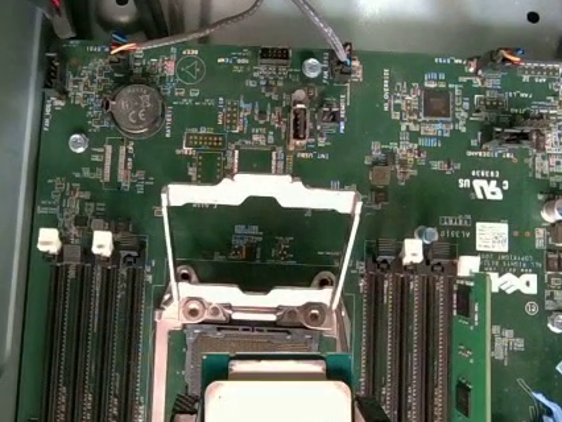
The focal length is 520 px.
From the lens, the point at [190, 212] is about 20.9 centimeters away.
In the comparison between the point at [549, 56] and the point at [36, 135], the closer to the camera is the point at [36, 135].
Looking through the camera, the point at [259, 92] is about 21.5 centimeters away.
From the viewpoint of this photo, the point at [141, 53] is 21.2 centimeters away.
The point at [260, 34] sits 23.0 centimeters from the camera.
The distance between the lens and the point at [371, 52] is 21.9 centimeters.
